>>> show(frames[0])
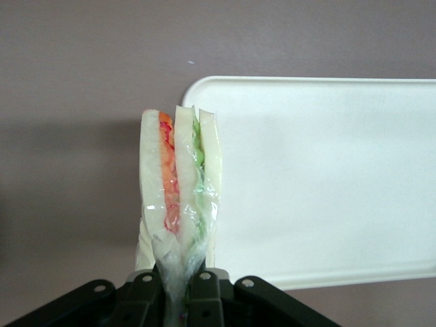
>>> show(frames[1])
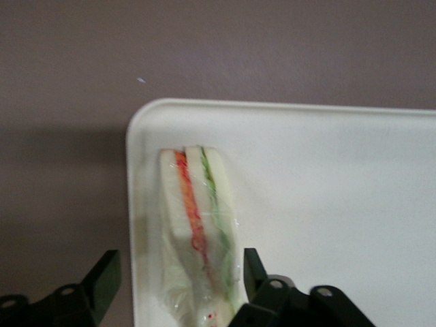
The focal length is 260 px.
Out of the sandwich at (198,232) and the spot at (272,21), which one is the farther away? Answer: spot at (272,21)
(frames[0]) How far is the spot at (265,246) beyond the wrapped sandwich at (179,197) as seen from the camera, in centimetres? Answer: 19.9
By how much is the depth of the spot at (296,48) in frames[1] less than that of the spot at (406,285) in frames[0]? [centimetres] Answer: 16.5
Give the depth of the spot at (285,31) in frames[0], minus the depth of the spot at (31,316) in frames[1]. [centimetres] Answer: 17.9
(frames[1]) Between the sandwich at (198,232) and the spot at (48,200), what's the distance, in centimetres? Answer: 13.8
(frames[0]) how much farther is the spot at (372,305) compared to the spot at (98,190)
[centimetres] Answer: 9.1
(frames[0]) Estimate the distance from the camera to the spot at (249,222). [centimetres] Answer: 32.7
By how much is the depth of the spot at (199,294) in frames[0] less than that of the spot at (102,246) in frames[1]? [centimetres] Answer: 13.3
